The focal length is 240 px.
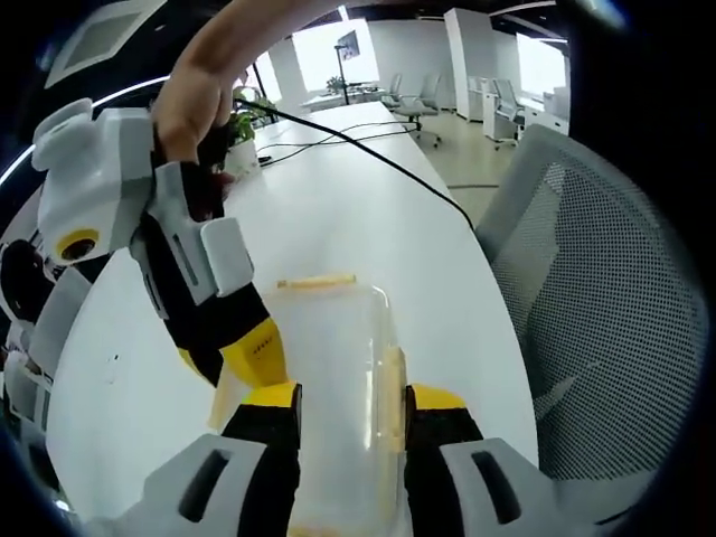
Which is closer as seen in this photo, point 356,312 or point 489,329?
point 489,329

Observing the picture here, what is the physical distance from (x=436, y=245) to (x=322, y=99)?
3.577m

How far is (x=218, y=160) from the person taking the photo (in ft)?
0.449

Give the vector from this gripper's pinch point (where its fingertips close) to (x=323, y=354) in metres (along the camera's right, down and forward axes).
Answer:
(-0.026, 0.022, 0.088)

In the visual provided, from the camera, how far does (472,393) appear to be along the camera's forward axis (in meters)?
0.161

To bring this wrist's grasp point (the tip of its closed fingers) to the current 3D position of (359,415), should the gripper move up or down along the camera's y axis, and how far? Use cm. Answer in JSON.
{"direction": "down", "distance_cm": 6.2}

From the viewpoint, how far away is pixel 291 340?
0.227 meters

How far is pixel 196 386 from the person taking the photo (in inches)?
7.88

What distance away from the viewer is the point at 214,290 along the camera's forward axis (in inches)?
3.30

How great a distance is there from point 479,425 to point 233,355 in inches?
7.14

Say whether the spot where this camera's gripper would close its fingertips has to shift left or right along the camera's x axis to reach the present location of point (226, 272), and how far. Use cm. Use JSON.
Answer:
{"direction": "left", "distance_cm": 4.9}

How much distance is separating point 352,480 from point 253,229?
15.40 inches

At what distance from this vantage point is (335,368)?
0.657 feet

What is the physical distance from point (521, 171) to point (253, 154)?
64.5cm

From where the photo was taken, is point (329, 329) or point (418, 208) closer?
point (329, 329)

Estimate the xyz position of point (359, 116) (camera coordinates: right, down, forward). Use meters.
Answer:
(0.024, -0.771, 0.957)

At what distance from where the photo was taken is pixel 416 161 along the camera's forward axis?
1.537 feet

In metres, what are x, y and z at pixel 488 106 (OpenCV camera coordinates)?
(1.917, -2.435, 2.330)

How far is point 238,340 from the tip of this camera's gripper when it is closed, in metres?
0.062

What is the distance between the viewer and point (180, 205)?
76 mm

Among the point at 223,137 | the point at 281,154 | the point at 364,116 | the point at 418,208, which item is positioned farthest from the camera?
the point at 364,116

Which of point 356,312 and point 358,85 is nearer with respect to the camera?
point 356,312

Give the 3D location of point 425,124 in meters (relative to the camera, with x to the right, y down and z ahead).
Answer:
(1.229, -2.630, 3.361)

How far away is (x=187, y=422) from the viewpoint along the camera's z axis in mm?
170

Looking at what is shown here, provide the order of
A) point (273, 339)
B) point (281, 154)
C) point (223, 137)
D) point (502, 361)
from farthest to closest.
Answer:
point (281, 154) → point (502, 361) → point (223, 137) → point (273, 339)

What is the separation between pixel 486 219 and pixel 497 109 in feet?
11.171

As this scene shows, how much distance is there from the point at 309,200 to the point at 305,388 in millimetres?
329
